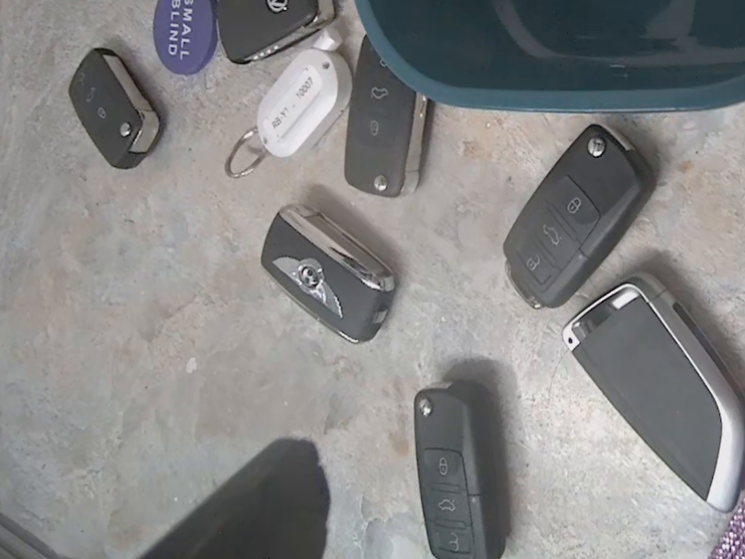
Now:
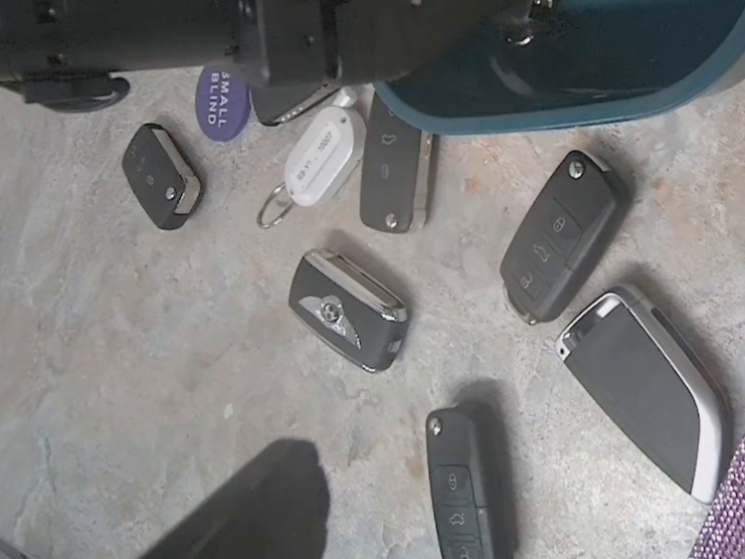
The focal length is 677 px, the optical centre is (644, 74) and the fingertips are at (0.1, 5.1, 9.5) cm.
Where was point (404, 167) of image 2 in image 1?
[396, 124]
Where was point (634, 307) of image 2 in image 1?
[654, 300]
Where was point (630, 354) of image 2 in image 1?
[647, 349]
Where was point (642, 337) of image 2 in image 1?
[662, 333]
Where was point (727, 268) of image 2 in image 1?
out of view
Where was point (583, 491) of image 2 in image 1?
[584, 482]
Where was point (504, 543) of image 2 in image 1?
[496, 531]
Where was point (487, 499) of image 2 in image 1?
[480, 486]
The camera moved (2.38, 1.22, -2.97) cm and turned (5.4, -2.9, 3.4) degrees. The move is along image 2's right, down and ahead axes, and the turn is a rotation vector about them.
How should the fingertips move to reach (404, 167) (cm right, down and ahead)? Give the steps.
Match in image 1: (396, 124)
Lens distortion: small, but non-square pixels can throw off triangulation
Estimated depth ~ 31.2 cm
Right of the camera ~ -11.0 cm
Down from the camera ~ 3.9 cm
From the fingertips = (right, down, depth) - fingertips = (-11.0, 3.9, 31.2) - (0.1, 5.1, 9.5) = (-11.1, -1.2, 21.7) cm
Would the fingertips close on that exact spot? no
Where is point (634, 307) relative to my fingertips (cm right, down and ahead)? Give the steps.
Match in image 1: (654, 300)
Lens distortion: small
With the camera's turn undone = (654, 300) rotated by (-5.4, 2.9, -3.4) degrees = (705, 372)
Shift in x = 705 - 634 = 71 px
Pixels from centre = 705 - 644 = 61 px
Depth = (focal length * move right - pixels from centre * move ahead) / shift = (677 * 2.38 - 61 * (-2.97)) / 71 = (1611.26 - (-181.17)) / 71 = 1792.43 / 71 = 25.2 cm
Right of the camera ~ -0.3 cm
Down from the camera ~ 8.0 cm
From the fingertips = (right, down, depth) - fingertips = (-0.3, 8.0, 25.2) - (0.1, 5.1, 9.5) = (-0.4, 2.9, 15.7) cm
Would the fingertips close on that exact spot? no
